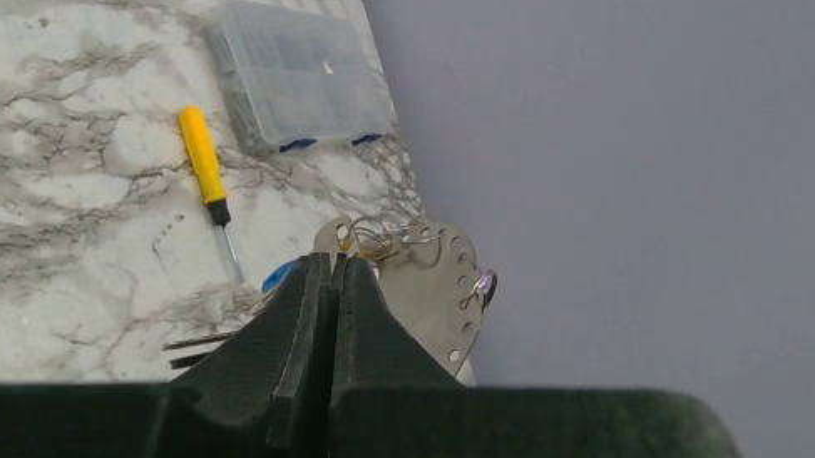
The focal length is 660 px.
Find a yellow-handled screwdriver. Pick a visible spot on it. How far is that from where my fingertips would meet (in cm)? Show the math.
Where the fingertips would meet: pixel (335, 273), depth ≈ 14.9 cm
Yellow-handled screwdriver: pixel (189, 119), depth ≈ 52.0 cm
Ahead = object depth - fingertip depth = 52.0 - 14.9 = 37.1 cm
Right of the fingertips ≈ -13.2 cm
Down from the fingertips ≈ -7.5 cm
Distance = sqrt(ahead^2 + right^2 + down^2) = sqrt(37.1^2 + (-13.2)^2 + (-7.5)^2) = 40.1 cm
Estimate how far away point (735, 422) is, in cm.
62.6
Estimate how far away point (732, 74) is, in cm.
64.6
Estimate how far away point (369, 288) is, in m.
0.123
